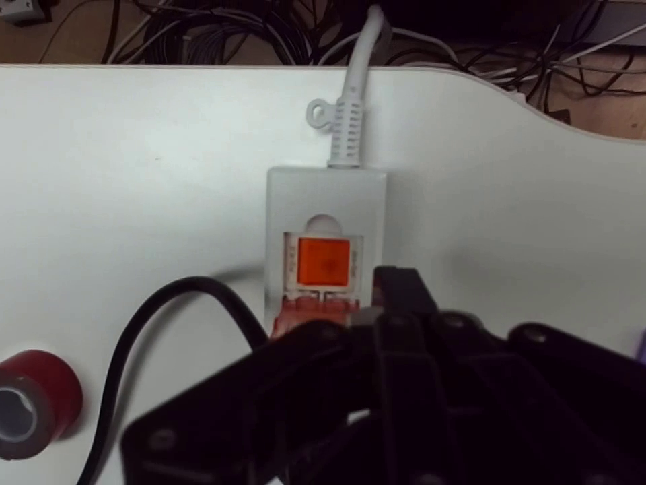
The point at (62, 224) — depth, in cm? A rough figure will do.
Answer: Approximately 25 centimetres.
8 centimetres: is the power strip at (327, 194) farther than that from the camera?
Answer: Yes.
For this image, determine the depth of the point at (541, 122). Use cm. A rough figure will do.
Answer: Approximately 22 centimetres.
